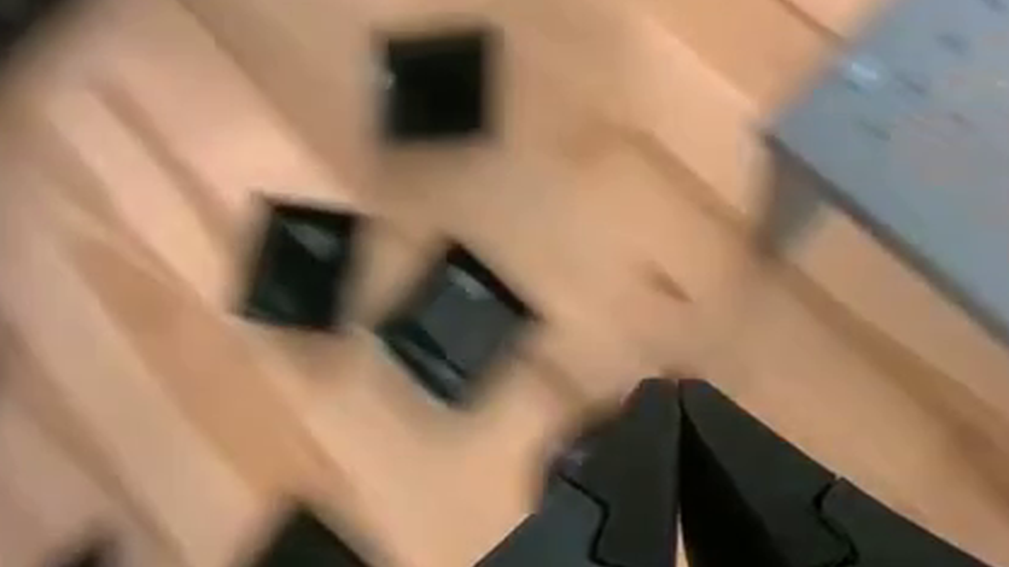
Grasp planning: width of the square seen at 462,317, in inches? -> 2.3 inches
